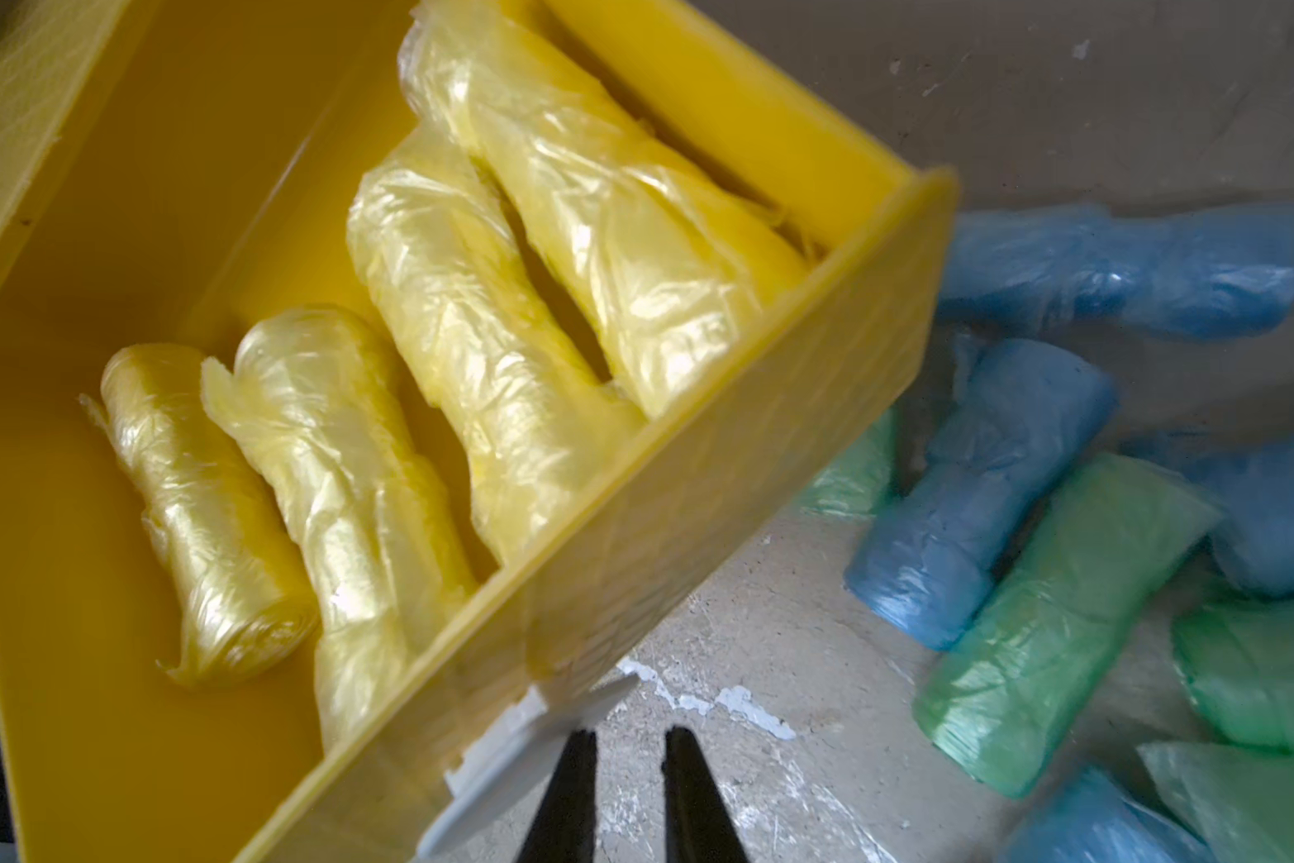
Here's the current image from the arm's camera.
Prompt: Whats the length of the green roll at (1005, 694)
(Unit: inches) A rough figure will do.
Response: 4 inches

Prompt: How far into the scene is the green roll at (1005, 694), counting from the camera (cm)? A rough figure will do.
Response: 18 centimeters

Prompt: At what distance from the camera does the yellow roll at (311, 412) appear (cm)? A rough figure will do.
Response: 13 centimeters

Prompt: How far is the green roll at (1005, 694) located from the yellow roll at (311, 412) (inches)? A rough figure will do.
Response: 8 inches

